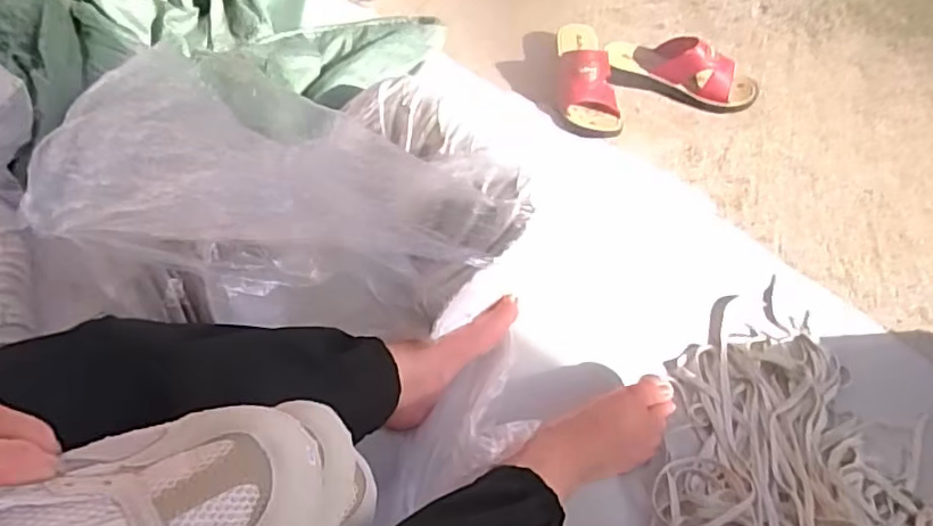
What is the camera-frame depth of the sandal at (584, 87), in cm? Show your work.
Opposite edges: (573, 23), (599, 136)
True span across the line of sight ≈ 17.7 cm
Span in pixels = √((599 - 573)² + (136 - 23)²) = 116 px
Focal length ≈ 650 px
Distance from the camera = focal length × true span / span in pixels = 650 × 17.7 / 116 = 99.2 cm
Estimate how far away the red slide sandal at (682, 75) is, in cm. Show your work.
Opposite edges: (607, 44), (753, 102)
True span across the line of sight ≈ 23.8 cm
Span in pixels = √((753 - 607)² + (102 - 44)²) = 157 px
Distance from the camera = focal length × true span / span in pixels = 650 × 23.8 / 157 = 98.5 cm
